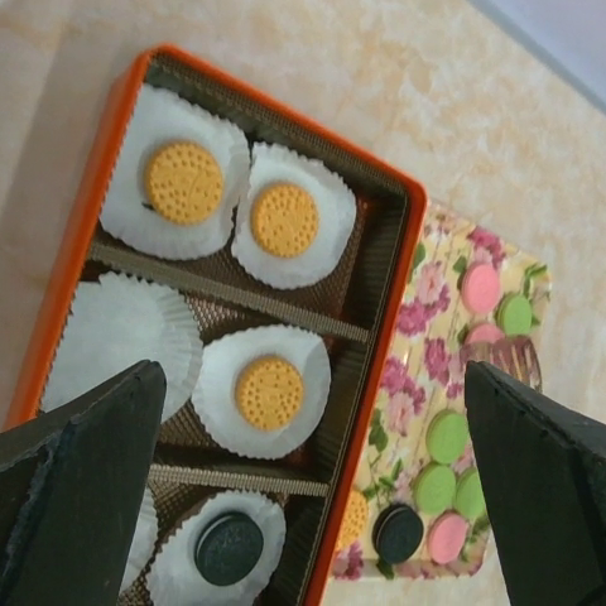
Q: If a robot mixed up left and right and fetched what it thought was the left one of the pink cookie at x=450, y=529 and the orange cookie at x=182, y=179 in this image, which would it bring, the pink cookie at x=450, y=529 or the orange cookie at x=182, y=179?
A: the pink cookie
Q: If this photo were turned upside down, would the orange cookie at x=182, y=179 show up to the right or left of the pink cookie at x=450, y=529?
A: right
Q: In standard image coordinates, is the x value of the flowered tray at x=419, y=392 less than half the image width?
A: no
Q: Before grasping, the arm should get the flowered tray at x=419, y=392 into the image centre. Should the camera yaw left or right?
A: right
